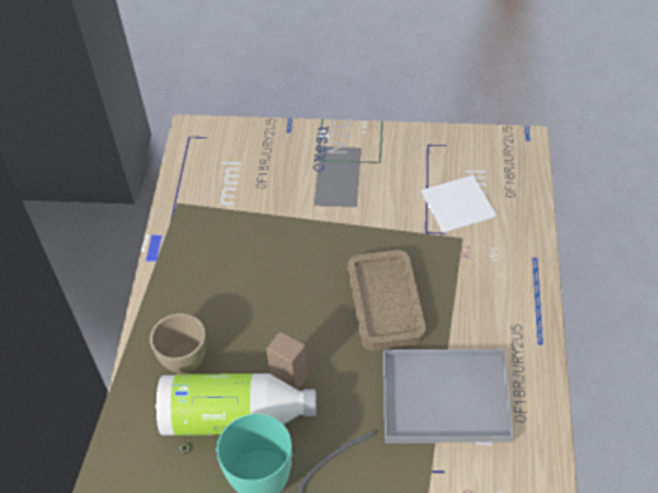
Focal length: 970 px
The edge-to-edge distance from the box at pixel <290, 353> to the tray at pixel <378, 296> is 8 centimeters.
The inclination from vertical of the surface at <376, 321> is 89°.
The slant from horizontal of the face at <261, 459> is 0°.
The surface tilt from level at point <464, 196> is 0°.
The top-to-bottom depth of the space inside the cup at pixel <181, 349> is 5 centimeters.
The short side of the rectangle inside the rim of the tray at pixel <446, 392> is 11 centimeters.
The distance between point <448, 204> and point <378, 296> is 18 centimeters.
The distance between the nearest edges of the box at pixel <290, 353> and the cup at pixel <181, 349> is 8 centimeters.
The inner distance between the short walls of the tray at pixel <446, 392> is 14 centimeters.
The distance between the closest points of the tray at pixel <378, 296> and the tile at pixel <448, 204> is 7 centimeters.
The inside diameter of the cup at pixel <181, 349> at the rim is 6 centimeters.
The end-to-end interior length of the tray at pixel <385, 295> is 12 centimeters.
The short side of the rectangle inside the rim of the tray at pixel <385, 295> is 6 centimeters.
